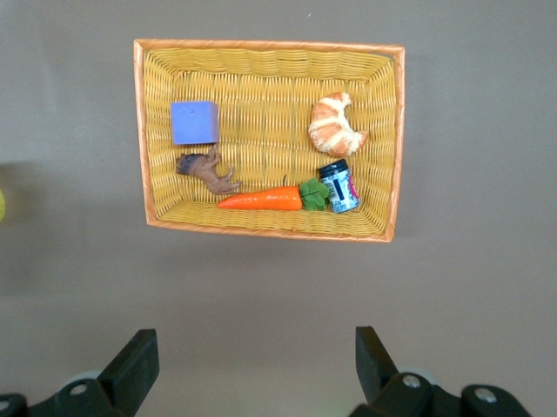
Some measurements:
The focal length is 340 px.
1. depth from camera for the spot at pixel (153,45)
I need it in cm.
48.8 centimetres
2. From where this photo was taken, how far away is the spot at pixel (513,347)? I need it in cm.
59.7 centimetres
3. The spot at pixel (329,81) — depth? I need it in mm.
538 millimetres
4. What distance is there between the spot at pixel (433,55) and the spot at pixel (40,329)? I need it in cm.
88.5 centimetres
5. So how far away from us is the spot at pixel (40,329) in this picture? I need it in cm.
67.3 centimetres
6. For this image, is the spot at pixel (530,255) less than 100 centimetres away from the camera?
yes
